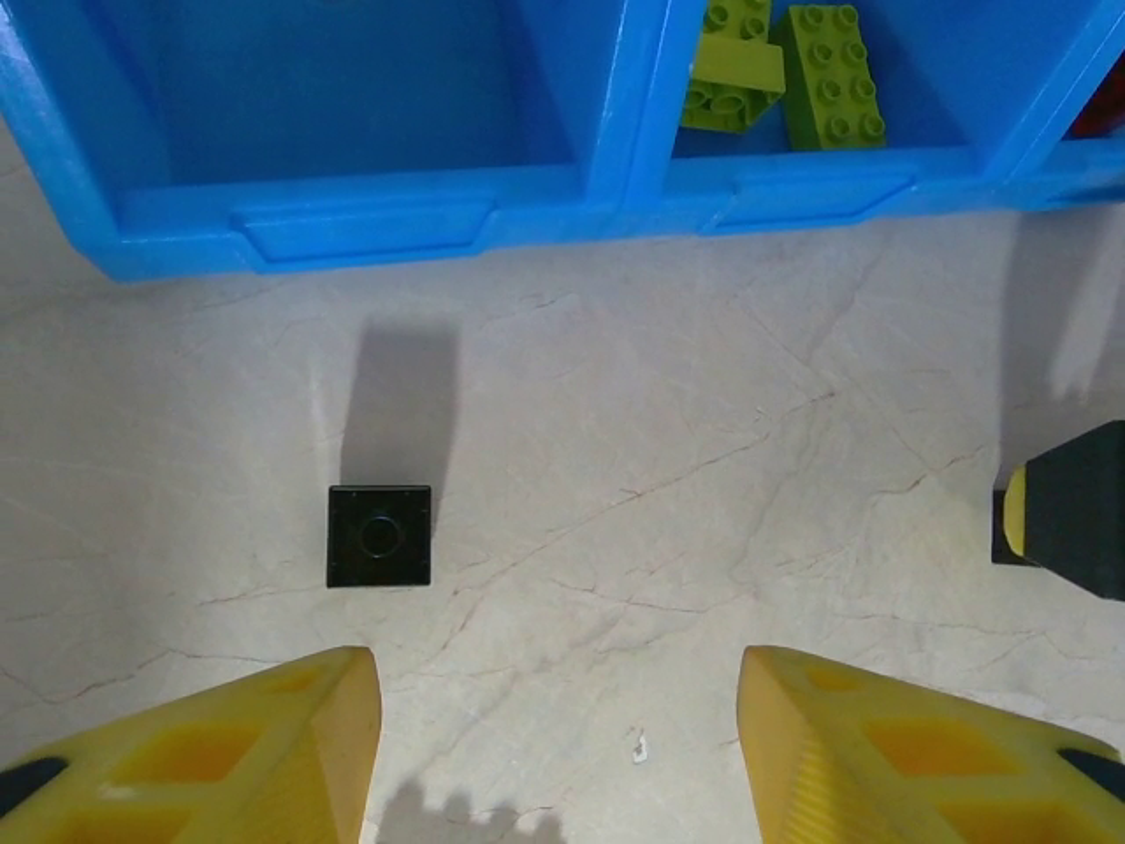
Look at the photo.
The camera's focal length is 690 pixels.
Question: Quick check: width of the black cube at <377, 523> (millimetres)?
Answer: 31mm.

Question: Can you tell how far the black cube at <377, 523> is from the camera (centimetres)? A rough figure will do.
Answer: 22cm.

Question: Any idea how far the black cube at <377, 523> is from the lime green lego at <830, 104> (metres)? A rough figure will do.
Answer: 0.24m.

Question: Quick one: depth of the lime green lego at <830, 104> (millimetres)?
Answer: 277mm.

